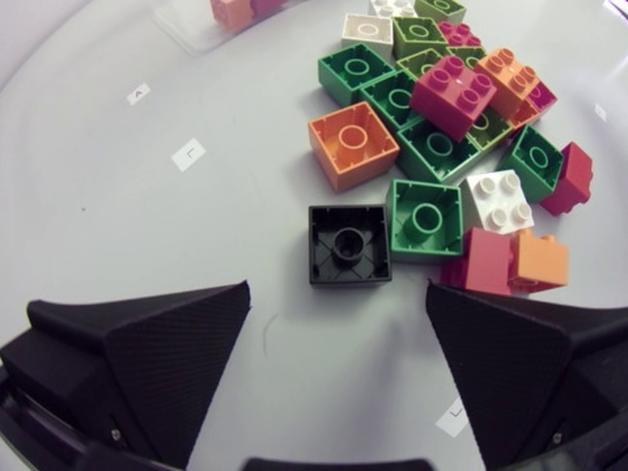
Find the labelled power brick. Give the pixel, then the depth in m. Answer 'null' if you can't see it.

null

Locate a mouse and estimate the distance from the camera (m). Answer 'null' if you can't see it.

null

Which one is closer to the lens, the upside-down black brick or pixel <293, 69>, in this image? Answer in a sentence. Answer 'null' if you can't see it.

Between the upside-down black brick and pixel <293, 69>, the one that comes first in depth is the upside-down black brick.

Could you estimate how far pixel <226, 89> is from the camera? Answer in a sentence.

The depth of pixel <226, 89> is 0.168 metres.

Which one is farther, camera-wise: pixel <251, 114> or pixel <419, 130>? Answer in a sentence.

Comparing pixel <419, 130> and pixel <251, 114>, the more distant object is pixel <251, 114>.

